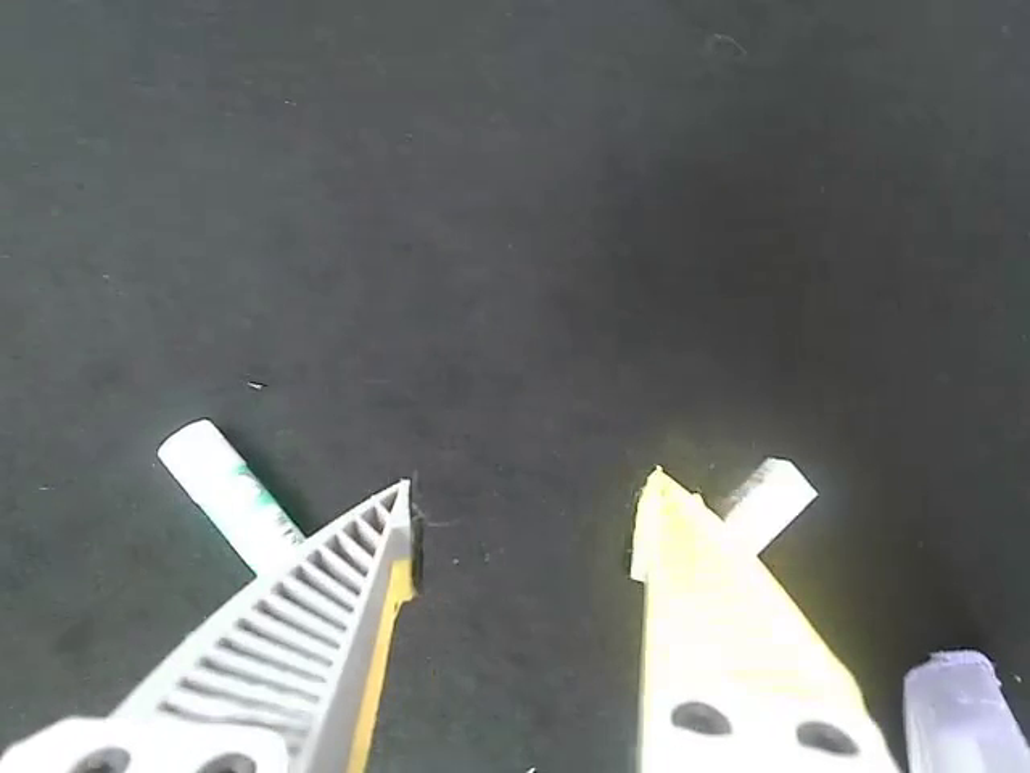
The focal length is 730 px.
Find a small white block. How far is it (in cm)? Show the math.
Position in the image: (768, 501)
Endpoints: (743, 481), (787, 525)
Apparent span = √((787 - 743)² + (525 - 481)²) = 62 px
True span ≈ 2.1 cm
Distance from the camera = focal length × true span / apparent span = 730 × 2.1 / 62 = 24.7 cm
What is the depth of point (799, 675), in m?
0.081
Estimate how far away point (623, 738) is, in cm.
25.5
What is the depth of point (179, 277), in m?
0.278
